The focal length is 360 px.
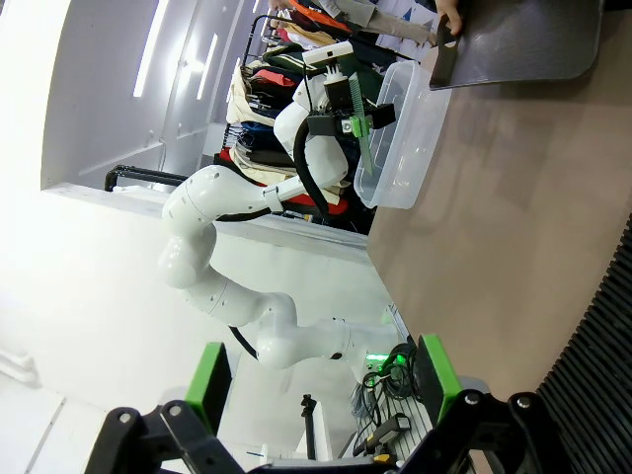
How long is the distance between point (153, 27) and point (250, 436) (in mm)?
3644

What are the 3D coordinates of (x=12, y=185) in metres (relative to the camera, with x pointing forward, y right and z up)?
(1.734, -2.049, 0.397)

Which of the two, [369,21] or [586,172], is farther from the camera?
[369,21]

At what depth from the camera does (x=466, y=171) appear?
574 millimetres

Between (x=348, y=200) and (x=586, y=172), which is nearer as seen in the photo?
(x=586, y=172)

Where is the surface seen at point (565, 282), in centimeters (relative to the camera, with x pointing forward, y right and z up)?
(31.8, 26.9, -4.2)

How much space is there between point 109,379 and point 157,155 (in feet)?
8.826

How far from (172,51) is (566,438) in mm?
4216

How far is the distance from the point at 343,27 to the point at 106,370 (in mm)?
3575

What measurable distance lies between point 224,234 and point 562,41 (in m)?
1.838

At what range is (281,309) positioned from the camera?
92.8 cm

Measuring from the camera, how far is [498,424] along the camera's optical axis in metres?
0.085

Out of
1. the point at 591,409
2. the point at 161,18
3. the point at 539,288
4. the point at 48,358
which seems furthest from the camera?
the point at 161,18

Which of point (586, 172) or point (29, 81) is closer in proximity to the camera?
point (586, 172)

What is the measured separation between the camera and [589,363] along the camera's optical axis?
0.796ft

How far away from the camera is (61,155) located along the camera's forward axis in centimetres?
190.4

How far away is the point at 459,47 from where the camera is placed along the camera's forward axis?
54.9cm

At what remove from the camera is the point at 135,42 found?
237.9 centimetres

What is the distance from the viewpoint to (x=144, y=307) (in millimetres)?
2066

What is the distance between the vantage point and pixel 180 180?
2.179 metres

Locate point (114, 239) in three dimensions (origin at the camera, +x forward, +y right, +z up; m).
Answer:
(1.912, -1.226, 0.029)

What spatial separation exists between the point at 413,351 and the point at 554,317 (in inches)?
22.51

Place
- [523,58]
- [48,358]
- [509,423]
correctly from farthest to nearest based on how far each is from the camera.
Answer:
[48,358] > [523,58] > [509,423]
